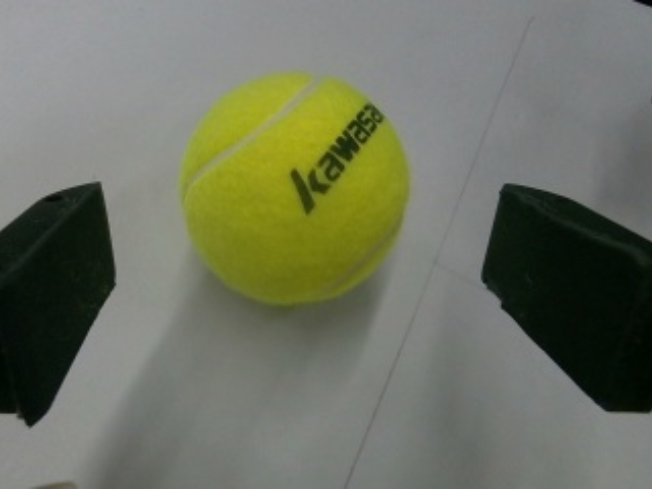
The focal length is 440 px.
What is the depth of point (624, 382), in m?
0.068
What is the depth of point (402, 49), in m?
0.226
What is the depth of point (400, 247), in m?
0.167
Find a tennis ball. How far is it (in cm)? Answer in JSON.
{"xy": [296, 170], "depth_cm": 9.9}
